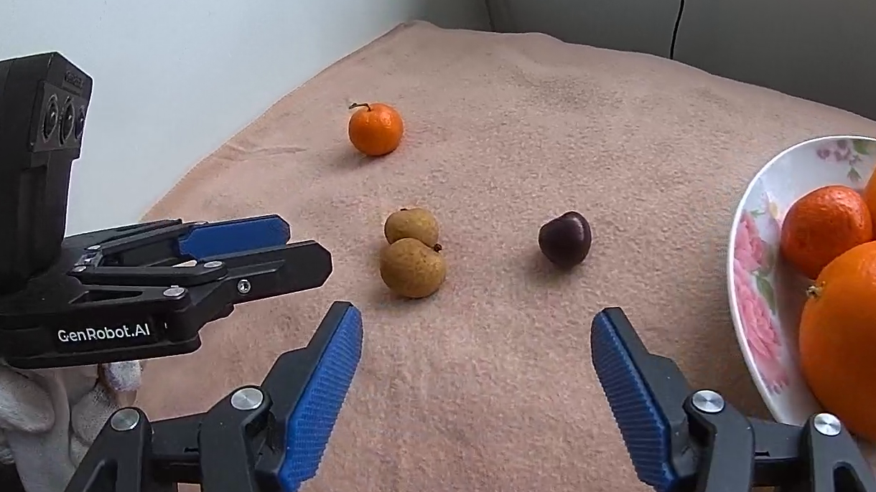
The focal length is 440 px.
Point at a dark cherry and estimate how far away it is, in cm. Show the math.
Position in the image: (564, 237)
Edge pixels: (544, 254), (590, 227)
Span in the image = sqrt((590 - 544)**2 + (254 - 227)**2) = 53 px
Actual span ~ 2.4 cm
Distance from the camera = focal length * actual span / span in the image = 440 * 2.4 / 53 = 19.9 cm
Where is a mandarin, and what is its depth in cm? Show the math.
Position in the image: (376, 129)
Edge pixels: (347, 129), (403, 129)
Span in the image = 403 - 347 = 56 px
Actual span ~ 3.8 cm
Distance from the camera = focal length * actual span / span in the image = 440 * 3.8 / 56 = 29.9 cm
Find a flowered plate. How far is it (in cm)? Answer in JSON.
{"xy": [757, 242], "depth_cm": 14.8}
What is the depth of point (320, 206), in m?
0.266
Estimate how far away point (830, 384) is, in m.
0.091
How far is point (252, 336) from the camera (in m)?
0.201
